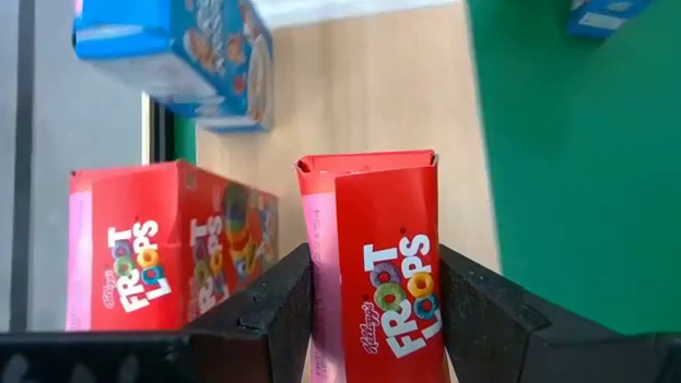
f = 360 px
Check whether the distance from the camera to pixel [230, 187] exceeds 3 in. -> yes
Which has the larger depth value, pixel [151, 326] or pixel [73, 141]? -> pixel [73, 141]
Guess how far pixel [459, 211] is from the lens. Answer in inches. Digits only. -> 8.8
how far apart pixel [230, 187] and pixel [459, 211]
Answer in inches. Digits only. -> 5.5
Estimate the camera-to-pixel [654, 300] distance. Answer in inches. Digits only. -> 13.1
